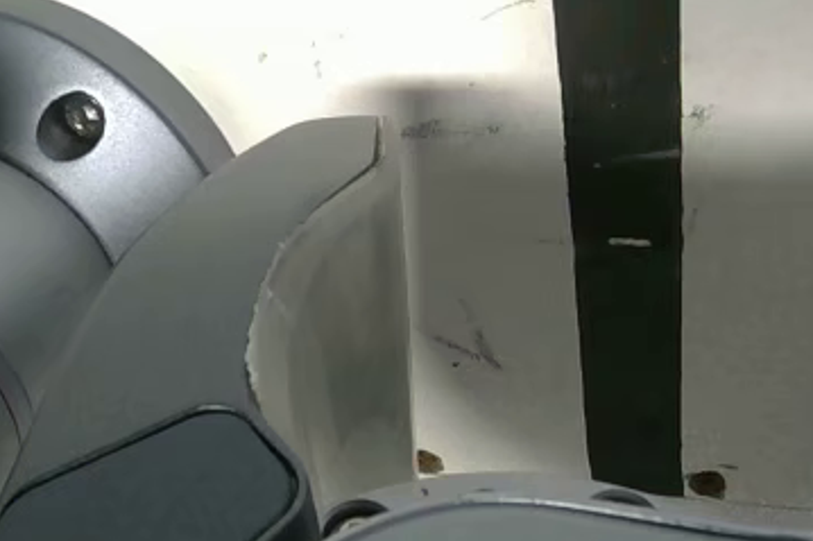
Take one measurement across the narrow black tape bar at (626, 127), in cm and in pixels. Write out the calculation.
True size ≈ 2.0 cm
Edge pixels: (566, 129), (681, 127)
Size in pixels = √((681 − 566)² + (129 − 127)²) = 115 px
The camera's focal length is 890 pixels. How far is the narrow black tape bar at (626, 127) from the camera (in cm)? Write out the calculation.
Depth = focal length × true size ÷ size in pixels = 890 × 2.0 ÷ 115 = 15.5 cm
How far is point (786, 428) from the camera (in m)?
0.18
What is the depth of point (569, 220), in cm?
16.7
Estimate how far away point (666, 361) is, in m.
0.18
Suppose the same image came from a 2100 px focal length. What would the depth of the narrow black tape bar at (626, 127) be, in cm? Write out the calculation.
Depth = focal length × true size ÷ size in pixels = 2100 × 2.0 ÷ 115 = 36.5 cm
